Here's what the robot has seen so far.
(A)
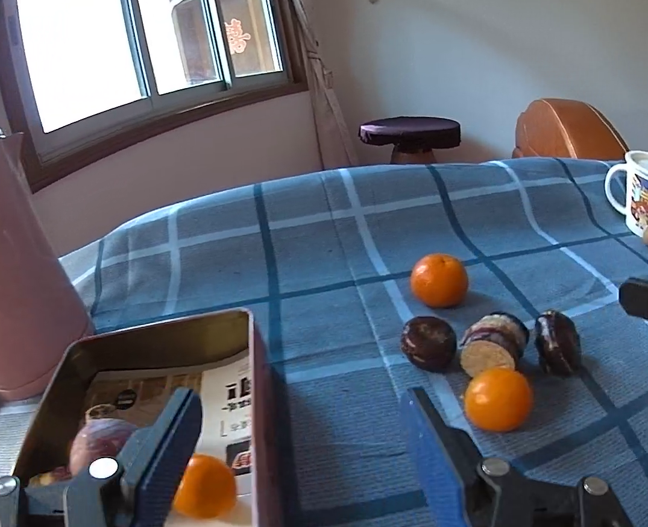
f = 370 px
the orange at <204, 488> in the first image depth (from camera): 14 cm
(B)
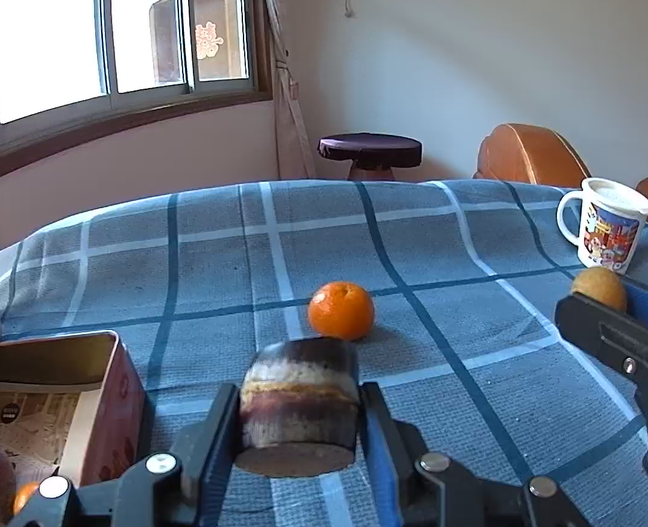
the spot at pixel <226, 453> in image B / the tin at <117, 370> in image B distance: 13 cm
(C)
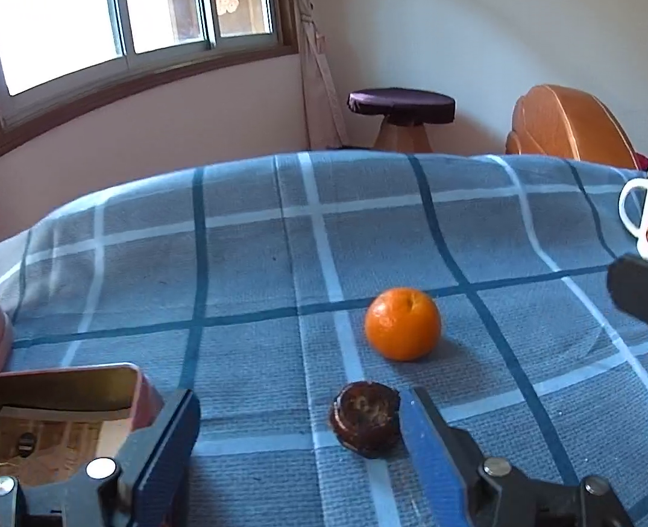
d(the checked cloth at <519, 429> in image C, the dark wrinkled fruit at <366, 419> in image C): 9 cm
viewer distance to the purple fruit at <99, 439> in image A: 14 cm
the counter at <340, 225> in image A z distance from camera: 40 cm
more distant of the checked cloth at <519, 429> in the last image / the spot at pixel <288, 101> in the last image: the spot at pixel <288, 101> in the last image
